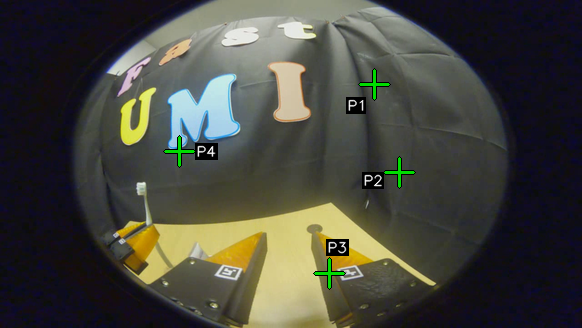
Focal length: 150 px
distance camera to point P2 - 49 cm
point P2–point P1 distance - 45 cm
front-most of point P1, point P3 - Point P3
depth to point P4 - 46 cm
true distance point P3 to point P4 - 64 cm
